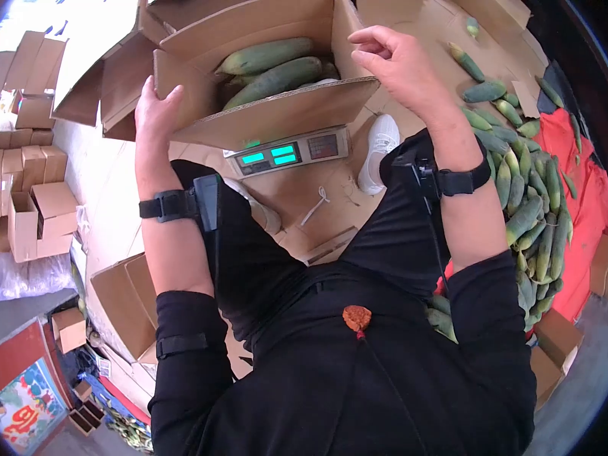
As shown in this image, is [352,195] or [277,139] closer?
[277,139]

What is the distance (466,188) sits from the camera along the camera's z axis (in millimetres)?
176

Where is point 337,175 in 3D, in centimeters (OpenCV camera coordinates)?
(9.8, -15.4, 67.1)

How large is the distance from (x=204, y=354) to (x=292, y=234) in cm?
53.0

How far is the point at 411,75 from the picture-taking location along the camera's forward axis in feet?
0.53

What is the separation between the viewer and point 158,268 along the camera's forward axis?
0.799 ft

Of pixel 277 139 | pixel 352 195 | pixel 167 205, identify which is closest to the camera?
pixel 167 205

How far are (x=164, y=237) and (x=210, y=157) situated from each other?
20.74 inches

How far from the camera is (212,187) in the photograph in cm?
27.0

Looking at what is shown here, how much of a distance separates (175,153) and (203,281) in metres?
0.58

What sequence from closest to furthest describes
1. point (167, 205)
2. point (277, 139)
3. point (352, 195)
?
point (167, 205), point (277, 139), point (352, 195)

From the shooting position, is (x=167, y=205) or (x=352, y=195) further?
(x=352, y=195)

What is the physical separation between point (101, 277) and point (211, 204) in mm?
591

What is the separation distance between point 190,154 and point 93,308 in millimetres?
1341

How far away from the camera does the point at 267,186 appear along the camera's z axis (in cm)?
69.0

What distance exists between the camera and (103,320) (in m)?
1.03

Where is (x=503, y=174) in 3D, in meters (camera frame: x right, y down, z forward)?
(0.668, -0.178, 0.552)

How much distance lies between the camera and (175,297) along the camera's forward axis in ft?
0.80

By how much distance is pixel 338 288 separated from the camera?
340mm

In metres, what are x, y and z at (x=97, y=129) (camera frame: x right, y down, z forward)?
(-1.042, -0.506, 0.761)

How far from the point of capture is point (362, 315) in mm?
261

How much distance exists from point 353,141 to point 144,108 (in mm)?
564
